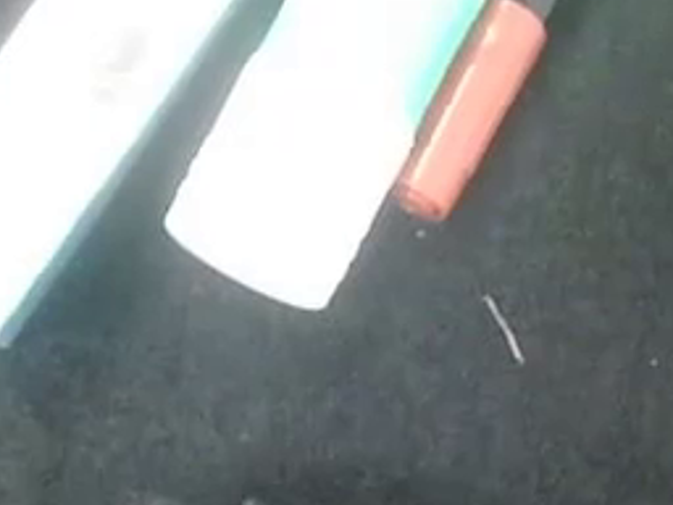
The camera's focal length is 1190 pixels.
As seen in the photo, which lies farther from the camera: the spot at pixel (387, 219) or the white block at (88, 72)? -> The spot at pixel (387, 219).
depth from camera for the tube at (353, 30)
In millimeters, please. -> 135 mm.
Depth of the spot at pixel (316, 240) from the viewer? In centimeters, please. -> 13.0 cm.
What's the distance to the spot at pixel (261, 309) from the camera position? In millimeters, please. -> 143 mm.
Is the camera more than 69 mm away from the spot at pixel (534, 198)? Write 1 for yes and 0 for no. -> 1
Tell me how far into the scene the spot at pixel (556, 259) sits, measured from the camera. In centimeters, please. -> 15.3 cm.
